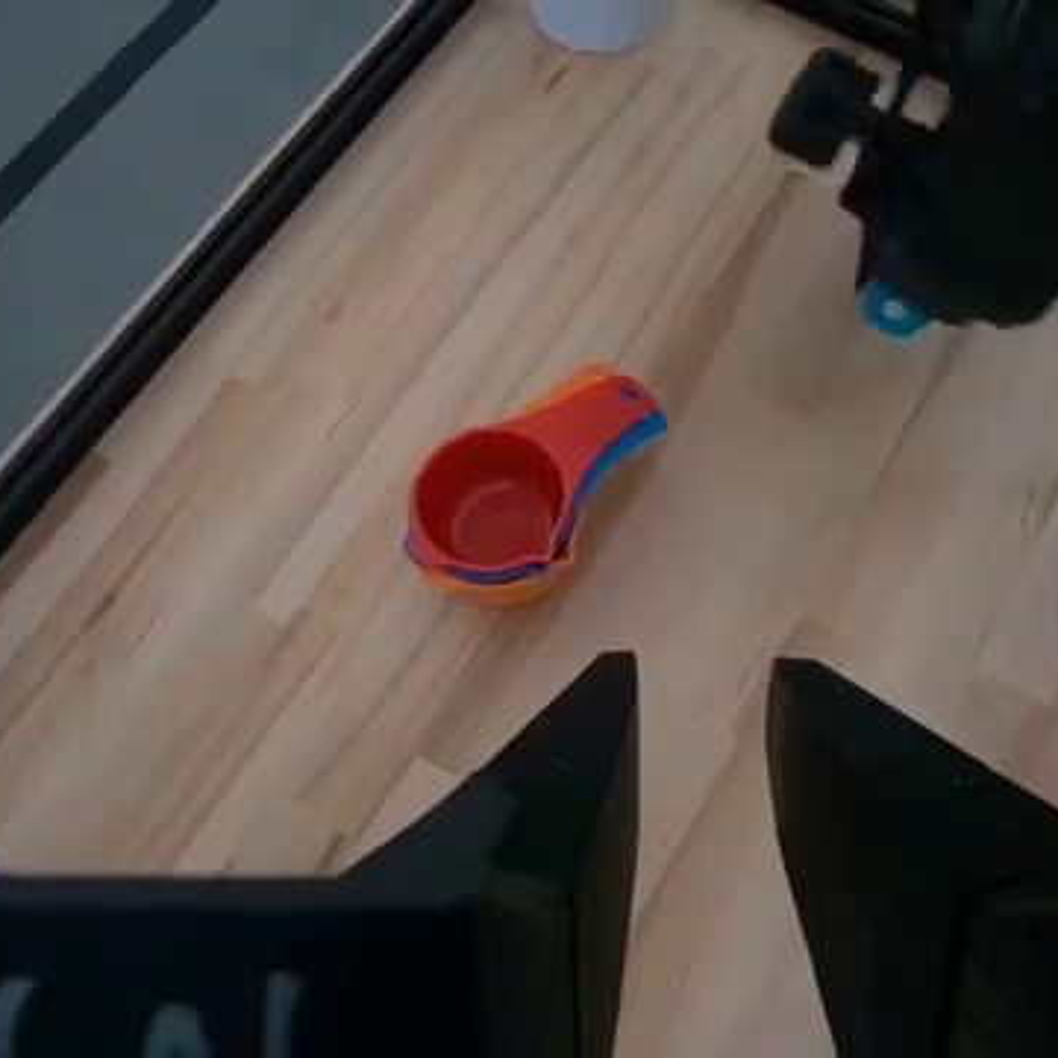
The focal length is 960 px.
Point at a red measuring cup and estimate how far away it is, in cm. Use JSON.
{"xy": [506, 483], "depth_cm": 48.9}
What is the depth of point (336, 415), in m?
0.533
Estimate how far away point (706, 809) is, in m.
0.470
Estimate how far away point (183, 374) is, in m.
0.538
